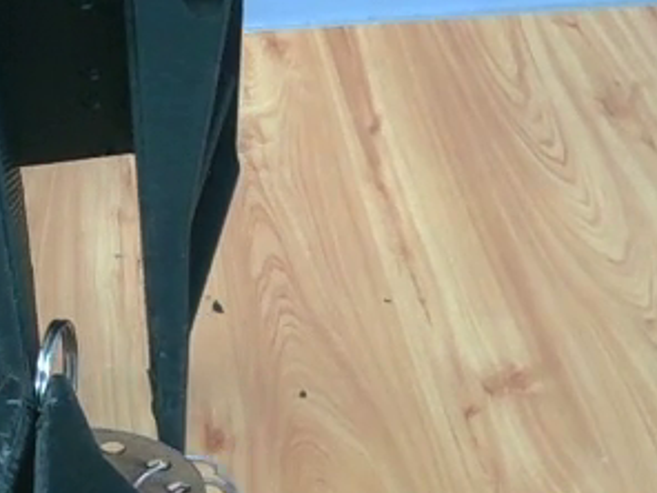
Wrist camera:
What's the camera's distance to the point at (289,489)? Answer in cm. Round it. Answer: Approx. 51 cm
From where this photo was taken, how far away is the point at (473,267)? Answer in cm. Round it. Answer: Approx. 62 cm
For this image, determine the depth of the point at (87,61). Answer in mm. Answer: Approx. 188 mm
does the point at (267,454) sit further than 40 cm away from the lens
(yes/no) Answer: Yes
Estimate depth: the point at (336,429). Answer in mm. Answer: Approx. 534 mm
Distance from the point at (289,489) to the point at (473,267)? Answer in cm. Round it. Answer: Approx. 19 cm
